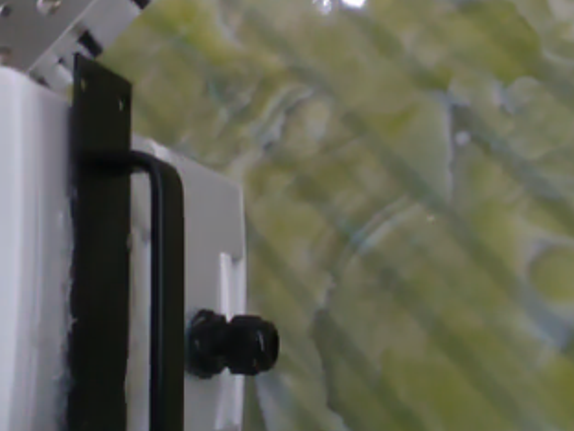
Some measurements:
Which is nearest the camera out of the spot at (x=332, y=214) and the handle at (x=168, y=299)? the handle at (x=168, y=299)
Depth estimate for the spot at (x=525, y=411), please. 38.8cm
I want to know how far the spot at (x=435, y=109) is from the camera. 42.1cm
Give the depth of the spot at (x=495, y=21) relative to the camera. 41.8cm
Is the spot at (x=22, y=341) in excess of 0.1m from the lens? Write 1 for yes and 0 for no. 1
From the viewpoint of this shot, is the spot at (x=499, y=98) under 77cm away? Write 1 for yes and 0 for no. 1
